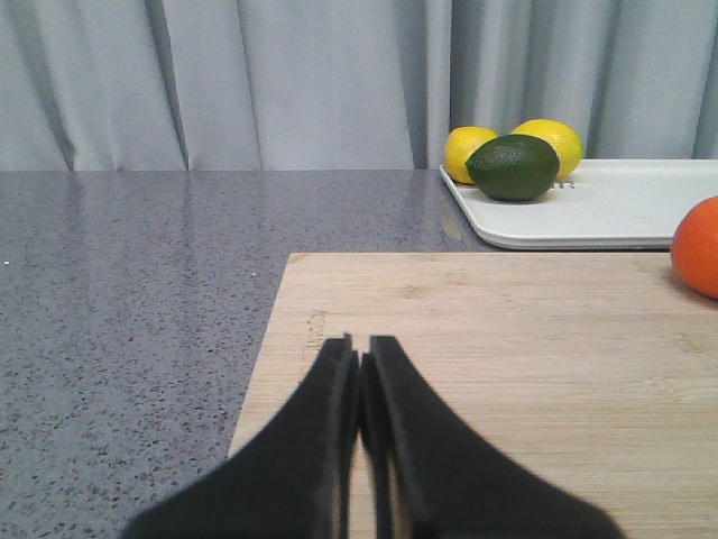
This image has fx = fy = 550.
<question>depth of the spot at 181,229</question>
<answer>0.483 m.</answer>
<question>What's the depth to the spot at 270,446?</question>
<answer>0.075 m.</answer>
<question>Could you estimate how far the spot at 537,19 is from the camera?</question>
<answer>0.687 m.</answer>
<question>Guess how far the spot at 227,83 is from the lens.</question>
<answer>0.640 m.</answer>
